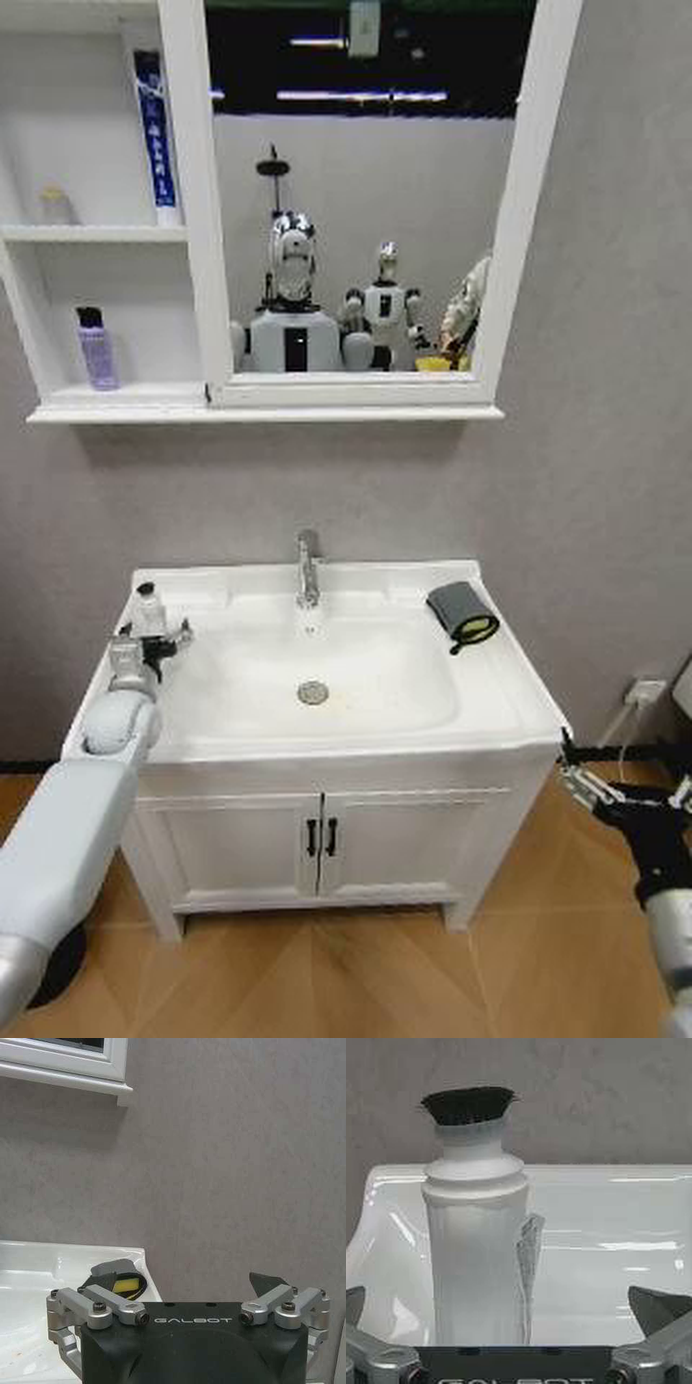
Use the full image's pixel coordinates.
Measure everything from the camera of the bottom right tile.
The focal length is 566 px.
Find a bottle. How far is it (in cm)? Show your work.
Pixel: (477, 1248)
Endpoints: (427, 1222), (527, 1213)
Size in the image = √((527 − 427)² + (1222 − 1213)²) = 100 px
Actual size ≈ 3.6 cm
Depth = focal length × actual size ÷ size in the image = 566 × 3.6 ÷ 100 = 20.4 cm
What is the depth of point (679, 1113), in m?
0.386
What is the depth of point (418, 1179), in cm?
38.5
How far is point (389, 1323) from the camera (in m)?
0.302
